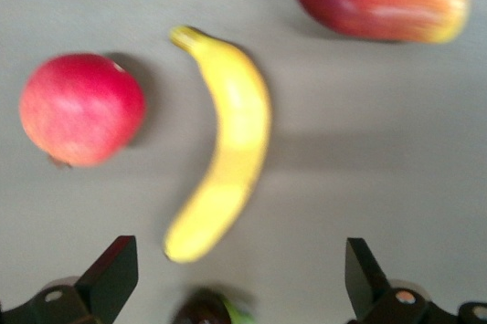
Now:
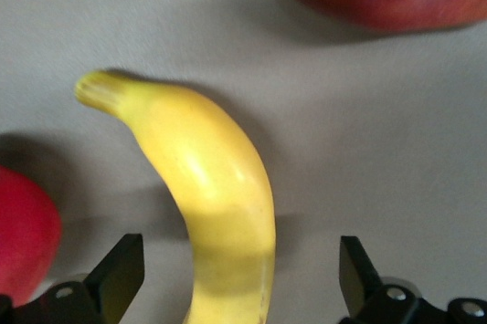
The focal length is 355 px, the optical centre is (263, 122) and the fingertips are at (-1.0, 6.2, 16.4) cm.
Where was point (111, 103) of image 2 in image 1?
[190, 45]
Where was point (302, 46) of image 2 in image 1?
[303, 35]
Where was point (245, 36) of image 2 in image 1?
[271, 23]
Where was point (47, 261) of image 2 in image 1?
[137, 125]
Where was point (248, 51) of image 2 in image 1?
[271, 32]
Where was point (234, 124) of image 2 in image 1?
[258, 72]
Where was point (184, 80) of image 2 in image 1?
[232, 41]
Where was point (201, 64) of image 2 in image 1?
[243, 34]
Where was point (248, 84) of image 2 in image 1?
[268, 51]
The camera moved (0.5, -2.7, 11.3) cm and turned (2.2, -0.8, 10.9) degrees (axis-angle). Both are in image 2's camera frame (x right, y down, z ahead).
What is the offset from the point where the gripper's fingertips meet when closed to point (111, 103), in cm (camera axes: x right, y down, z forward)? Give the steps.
In image 1: (190, 45)
Lens distortion: small
Without the rotation = (190, 45) rotated by (-2.2, 0.8, -10.9) degrees = (184, 74)
Parallax in x = 184 - 111 = 73 px
Pixels from centre = 184 - 263 = -79 px
Depth = (focal length * move right - pixels from centre * move ahead) / parallax = (355 * 0.5 - (-79) * 11.3) / 73 = (177.5 - (-892.7)) / 73 = 1070.2 / 73 = 14.7 cm
Right of the camera = (x - centre x) * depth / focal length = (111 - 263) * 14.7 / 355 = -6.3 cm
Down from the camera = (y - centre y) * depth / focal length = (103 - 122) * 14.7 / 355 = -0.8 cm
Offset = (right, down, depth) - fingertips = (-6.3, -0.8, 14.7) - (-1.0, 6.2, 16.4) = (-5.3, -7.0, -1.7) cm
Between the fingers? no
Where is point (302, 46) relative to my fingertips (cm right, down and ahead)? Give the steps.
In image 1: (303, 35)
Lens distortion: small
Without the rotation = (303, 35) rotated by (-2.2, 0.8, -10.9) degrees = (292, 43)
Parallax in x = 292 - 302 = -10 px
Pixels from centre = 292 - 263 = 29 px
Depth = (focal length * move right - pixels from centre * move ahead) / parallax = (355 * 0.5 - 29 * 11.3) / (-10) = (177.5 - 327.7) / (-10) = -150.2 / (-10) = 15.0 cm
Right of the camera = (x - centre x) * depth / focal length = (302 - 263) * 15.0 / 355 = 1.6 cm
Down from the camera = (y - centre y) * depth / focal length = (46 - 122) * 15.0 / 355 = -3.2 cm
Offset = (right, down, depth) - fingertips = (1.6, -3.2, 15.0) - (-1.0, 6.2, 16.4) = (2.6, -9.4, -1.4) cm
Between the fingers? no
